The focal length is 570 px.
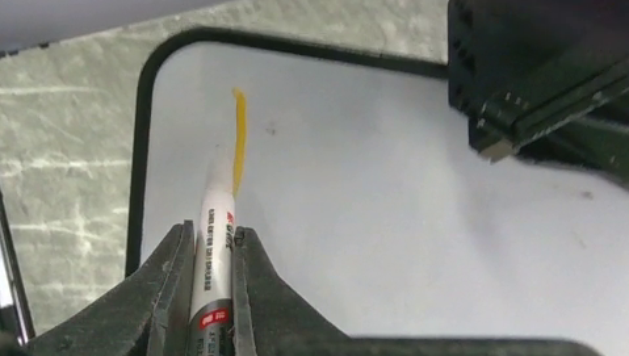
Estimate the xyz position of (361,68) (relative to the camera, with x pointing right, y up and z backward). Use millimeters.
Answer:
(15, 37, -195)

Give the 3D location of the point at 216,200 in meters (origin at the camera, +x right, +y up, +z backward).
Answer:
(-0.027, -0.006, -0.150)

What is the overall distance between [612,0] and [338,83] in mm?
85

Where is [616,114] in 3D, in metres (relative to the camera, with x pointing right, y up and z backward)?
(0.088, 0.019, -0.180)

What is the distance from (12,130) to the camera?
1.484 ft

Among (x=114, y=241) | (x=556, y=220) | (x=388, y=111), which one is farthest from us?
(x=114, y=241)

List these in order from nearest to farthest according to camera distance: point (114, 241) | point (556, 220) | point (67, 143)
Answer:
point (556, 220) < point (114, 241) < point (67, 143)

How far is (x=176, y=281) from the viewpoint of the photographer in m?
0.100

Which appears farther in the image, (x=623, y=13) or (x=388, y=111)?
(x=388, y=111)

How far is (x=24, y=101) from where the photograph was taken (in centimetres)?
47.0

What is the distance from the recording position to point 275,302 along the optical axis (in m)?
0.094

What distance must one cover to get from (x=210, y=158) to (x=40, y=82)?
0.363 meters

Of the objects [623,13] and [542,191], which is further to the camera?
[542,191]

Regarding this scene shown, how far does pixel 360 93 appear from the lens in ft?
0.649

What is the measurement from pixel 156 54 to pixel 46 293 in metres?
0.281

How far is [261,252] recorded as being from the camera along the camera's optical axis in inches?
4.76

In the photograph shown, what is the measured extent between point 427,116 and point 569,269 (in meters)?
0.087

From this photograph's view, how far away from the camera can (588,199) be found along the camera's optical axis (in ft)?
0.736

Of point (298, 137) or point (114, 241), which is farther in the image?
point (114, 241)

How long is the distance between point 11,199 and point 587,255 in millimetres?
392

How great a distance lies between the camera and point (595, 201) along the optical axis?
225 mm

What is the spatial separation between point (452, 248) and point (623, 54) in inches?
3.97

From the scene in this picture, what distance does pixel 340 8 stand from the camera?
60.4 cm
